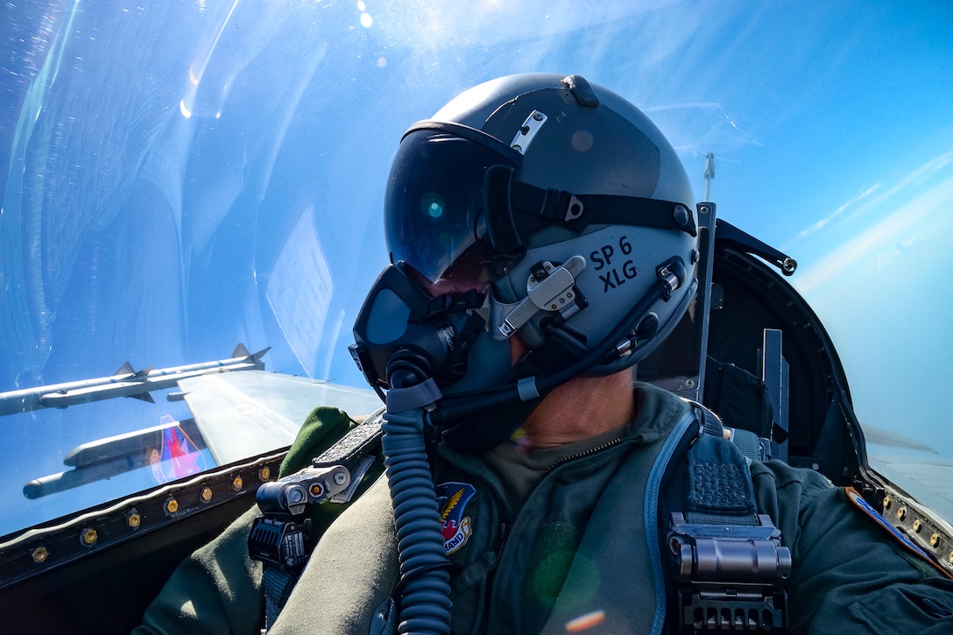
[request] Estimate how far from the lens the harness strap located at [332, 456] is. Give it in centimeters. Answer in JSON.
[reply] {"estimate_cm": 69.8}
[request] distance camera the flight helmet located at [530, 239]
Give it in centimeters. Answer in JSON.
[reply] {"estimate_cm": 63.6}
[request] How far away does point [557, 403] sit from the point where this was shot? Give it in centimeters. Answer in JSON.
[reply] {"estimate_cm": 67.3}
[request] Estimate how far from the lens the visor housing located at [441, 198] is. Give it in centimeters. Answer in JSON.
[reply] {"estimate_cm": 63.8}
